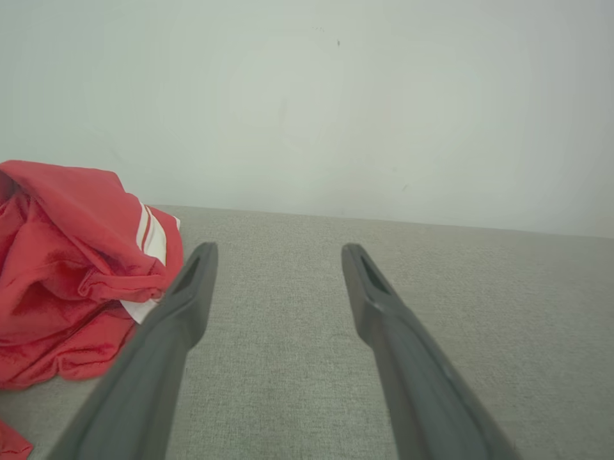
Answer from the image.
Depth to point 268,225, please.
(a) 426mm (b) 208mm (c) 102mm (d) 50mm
a
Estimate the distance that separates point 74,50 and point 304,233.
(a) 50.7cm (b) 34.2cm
a
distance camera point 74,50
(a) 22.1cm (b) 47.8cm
b
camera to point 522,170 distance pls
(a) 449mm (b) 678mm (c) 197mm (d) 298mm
b
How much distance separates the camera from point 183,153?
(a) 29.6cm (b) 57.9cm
b
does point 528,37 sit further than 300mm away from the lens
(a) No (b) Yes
b
